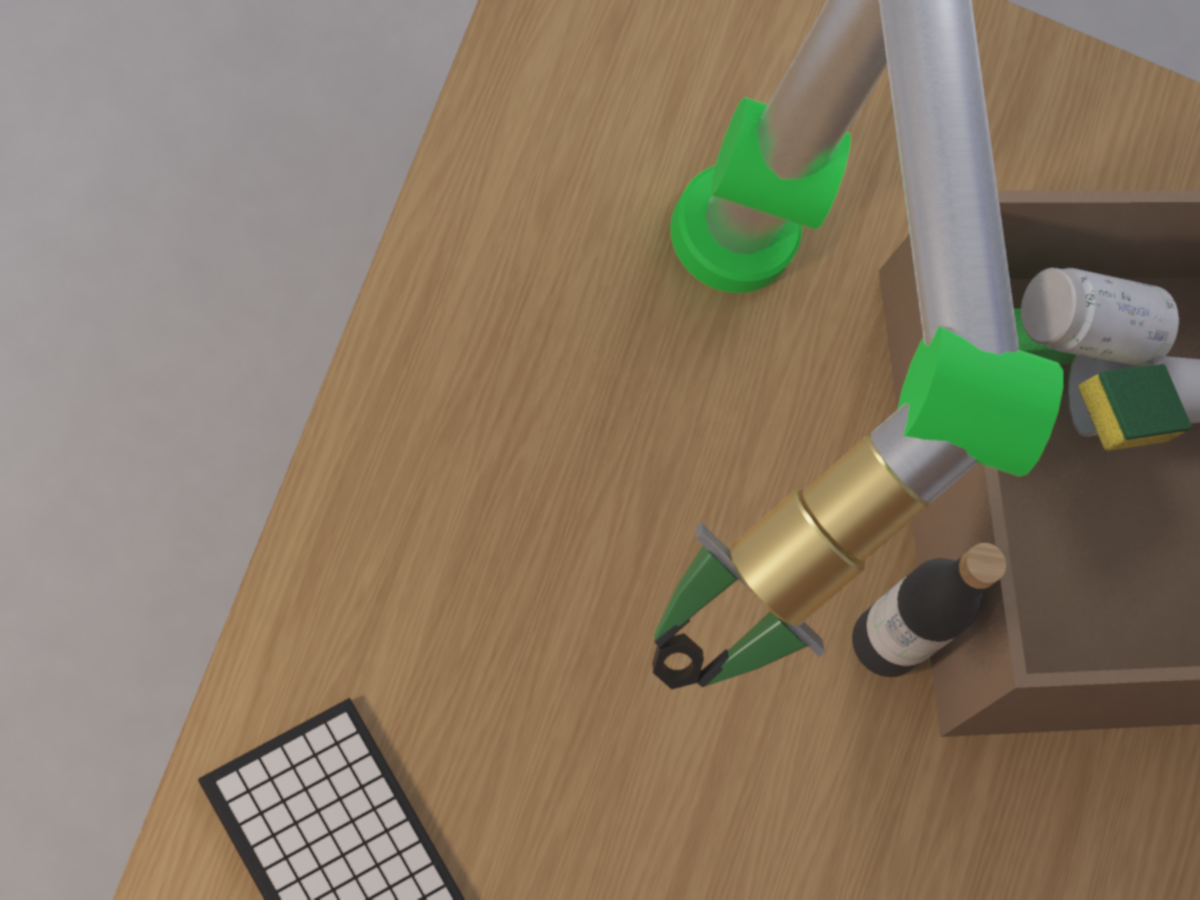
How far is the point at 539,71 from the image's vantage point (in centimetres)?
236.6

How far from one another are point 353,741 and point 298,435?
78.5 centimetres

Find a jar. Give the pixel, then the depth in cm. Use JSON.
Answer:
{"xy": [1100, 316], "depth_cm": 223.5}

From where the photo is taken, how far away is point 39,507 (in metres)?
2.793

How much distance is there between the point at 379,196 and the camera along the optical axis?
2977 millimetres

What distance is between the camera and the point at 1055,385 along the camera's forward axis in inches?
73.80

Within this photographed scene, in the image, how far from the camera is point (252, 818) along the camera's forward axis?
6.903 feet

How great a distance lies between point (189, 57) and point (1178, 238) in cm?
113.7

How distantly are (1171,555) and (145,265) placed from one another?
1122 millimetres

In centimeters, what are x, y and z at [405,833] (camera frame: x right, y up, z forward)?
(-14.6, -28.8, 212.3)

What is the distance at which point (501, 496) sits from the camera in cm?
224.1

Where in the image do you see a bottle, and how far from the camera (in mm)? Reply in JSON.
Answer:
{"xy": [925, 611], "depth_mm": 2127}

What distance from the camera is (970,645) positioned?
219.0 centimetres

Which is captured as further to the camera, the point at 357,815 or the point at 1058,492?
the point at 1058,492

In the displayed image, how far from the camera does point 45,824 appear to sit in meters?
2.699

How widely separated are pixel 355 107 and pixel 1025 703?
1167 mm

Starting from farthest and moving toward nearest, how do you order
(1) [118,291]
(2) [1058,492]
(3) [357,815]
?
(1) [118,291]
(2) [1058,492]
(3) [357,815]

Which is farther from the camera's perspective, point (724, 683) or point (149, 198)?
point (149, 198)

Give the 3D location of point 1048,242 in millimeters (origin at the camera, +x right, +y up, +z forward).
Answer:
(368, 170, 2323)
